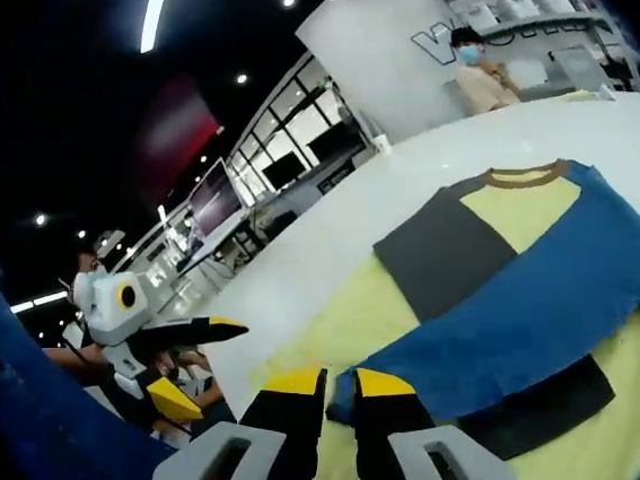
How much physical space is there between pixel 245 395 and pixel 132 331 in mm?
154

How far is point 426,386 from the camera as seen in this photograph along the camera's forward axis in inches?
5.05

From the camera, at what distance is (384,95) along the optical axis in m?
2.269

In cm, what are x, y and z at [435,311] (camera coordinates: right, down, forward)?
(9.7, 5.8, 17.9)

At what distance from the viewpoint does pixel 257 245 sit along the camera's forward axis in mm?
1072

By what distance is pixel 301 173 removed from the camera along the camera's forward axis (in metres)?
3.127

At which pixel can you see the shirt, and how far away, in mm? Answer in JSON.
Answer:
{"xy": [449, 243], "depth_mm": 240}

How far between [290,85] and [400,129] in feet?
7.548

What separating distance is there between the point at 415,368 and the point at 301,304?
0.212m

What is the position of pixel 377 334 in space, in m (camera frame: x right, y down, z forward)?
(0.052, 0.085, 0.201)

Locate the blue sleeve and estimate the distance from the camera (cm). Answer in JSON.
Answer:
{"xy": [517, 316], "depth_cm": 12.0}

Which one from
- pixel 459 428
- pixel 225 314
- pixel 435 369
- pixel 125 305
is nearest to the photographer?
pixel 459 428

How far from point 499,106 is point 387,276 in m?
1.372

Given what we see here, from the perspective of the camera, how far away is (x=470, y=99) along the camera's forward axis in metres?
1.030

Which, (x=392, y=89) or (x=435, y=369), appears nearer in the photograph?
(x=435, y=369)

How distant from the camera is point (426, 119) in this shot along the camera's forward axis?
2197mm

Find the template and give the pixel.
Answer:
[619, 418]

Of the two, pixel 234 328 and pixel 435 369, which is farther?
pixel 234 328

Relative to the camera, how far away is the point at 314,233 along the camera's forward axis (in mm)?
608

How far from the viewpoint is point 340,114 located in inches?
99.81
